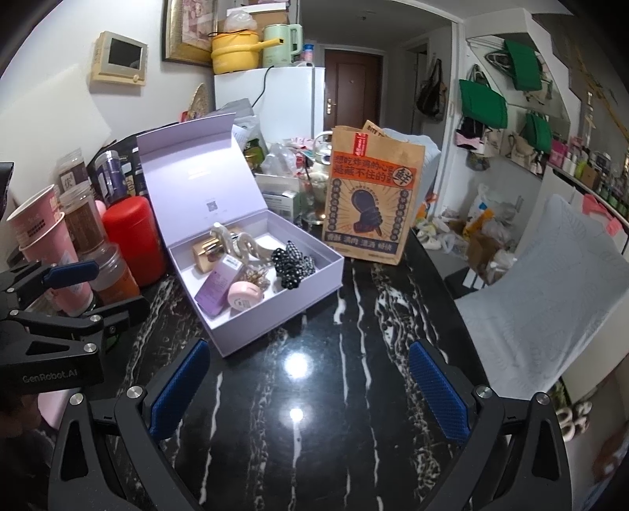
Q1. What's the distance from my viewpoint to the open lilac box @ (275,315)? Measure in cm.
A1. 32.5 centimeters from the camera.

Q2. Pixel (194,238) closer than 60 centimeters to the lens? (yes/no)
A2. yes

Q3. Need depth of pixel (396,210) from the camera. Measure in cm.
A3. Roughly 38.7 centimeters.

Q4. For this image, determine the depth of pixel (225,100). Measure in cm.
A4. I'd estimate 87.2 centimeters.

Q5. is pixel (365,90) further away than 200 centimeters from cam
(yes/no)
A5. yes

Q6. Quick one: pixel (408,168) or pixel (307,187), which is farther out from the camera?
A6. Pixel (307,187) is further.

Q7. How far away from the viewer does pixel (360,72) sit? Measure in cm.
A7. It's roughly 278.5 centimeters from the lens.

Q8. dist the open lilac box @ (275,315) to pixel (365,90)? Measure in cm.
A8. About 403.0 centimeters.

